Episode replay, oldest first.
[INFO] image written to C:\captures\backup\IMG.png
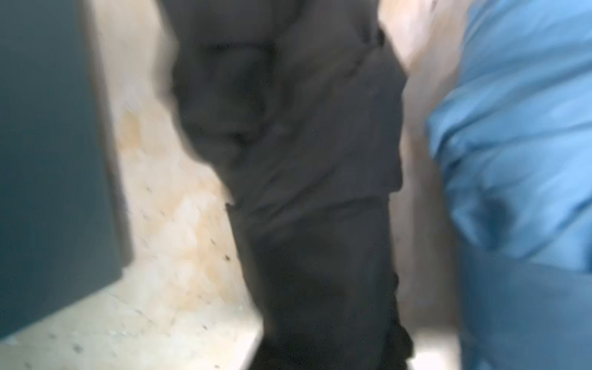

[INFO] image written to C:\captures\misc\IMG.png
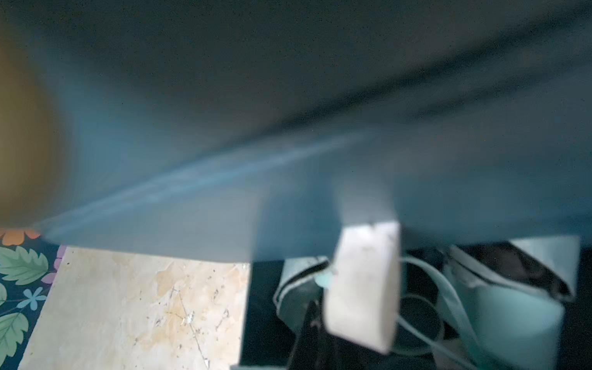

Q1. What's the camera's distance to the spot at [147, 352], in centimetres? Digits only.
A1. 28.2

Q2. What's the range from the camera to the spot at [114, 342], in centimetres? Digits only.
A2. 32.1

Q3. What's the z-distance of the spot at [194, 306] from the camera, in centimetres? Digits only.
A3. 26.2

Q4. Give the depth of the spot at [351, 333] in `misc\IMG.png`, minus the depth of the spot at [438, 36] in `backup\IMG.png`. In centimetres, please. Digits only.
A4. -2.4

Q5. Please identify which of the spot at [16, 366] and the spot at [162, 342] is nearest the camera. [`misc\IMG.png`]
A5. spot at [162, 342]

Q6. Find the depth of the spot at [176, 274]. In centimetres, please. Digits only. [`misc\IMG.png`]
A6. 29.4

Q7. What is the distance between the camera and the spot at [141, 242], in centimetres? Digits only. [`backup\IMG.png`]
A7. 12.7

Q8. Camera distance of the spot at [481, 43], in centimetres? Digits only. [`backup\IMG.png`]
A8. 6.3

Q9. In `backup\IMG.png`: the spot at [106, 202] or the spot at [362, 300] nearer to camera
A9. spot at [362, 300]

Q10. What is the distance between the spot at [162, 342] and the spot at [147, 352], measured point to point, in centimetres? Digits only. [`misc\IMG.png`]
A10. 2.4

